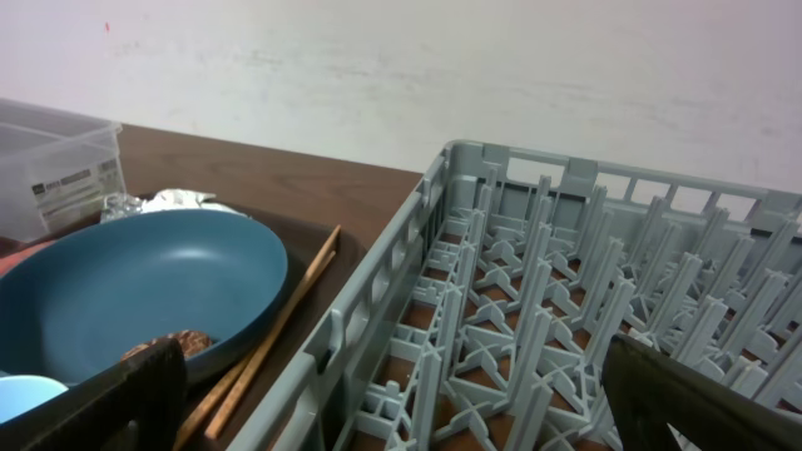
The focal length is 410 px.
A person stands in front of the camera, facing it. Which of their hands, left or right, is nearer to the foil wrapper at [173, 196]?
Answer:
Right.
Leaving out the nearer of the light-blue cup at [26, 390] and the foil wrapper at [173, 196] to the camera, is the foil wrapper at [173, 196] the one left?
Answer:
Yes.
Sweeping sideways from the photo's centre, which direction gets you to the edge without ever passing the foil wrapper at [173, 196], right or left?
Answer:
Right.
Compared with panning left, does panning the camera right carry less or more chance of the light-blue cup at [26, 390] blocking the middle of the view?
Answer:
Less.
